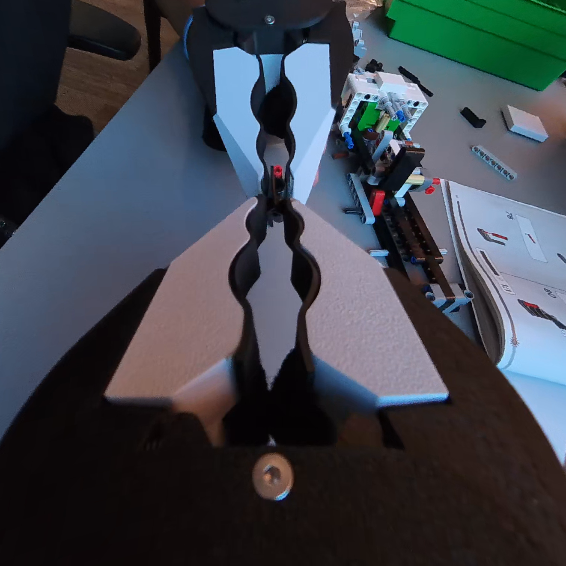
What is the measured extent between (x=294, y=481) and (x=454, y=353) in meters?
0.04

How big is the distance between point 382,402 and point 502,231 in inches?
12.48

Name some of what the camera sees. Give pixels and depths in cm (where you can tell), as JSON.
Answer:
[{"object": "partly built model", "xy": [388, 147]}, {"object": "green bin", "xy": [490, 23], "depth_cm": 43.9}, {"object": "red pin", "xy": [277, 171], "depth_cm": 16.4}]

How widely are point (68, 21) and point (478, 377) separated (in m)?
0.40

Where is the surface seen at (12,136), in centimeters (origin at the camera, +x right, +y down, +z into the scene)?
(-22.9, -12.6, 27.4)

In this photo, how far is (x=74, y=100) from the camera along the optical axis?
121.4 centimetres

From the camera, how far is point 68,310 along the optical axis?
192 millimetres

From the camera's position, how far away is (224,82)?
0.17 m

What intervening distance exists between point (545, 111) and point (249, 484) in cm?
64.7

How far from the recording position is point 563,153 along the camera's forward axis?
431mm

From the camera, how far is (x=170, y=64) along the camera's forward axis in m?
0.32

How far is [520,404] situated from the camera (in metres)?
0.07

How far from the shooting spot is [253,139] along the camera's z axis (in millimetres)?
163

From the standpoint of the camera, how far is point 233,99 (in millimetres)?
167

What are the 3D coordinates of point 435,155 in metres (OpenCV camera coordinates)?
(0.163, -0.140, 0.356)
